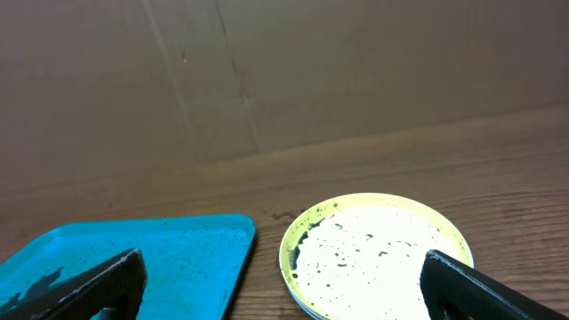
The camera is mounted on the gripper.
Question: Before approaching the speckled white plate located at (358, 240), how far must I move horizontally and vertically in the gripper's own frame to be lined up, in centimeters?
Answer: 8.6 centimeters right / 14.9 centimeters down

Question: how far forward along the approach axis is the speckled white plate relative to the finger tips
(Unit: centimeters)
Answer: ~18.8 centimeters

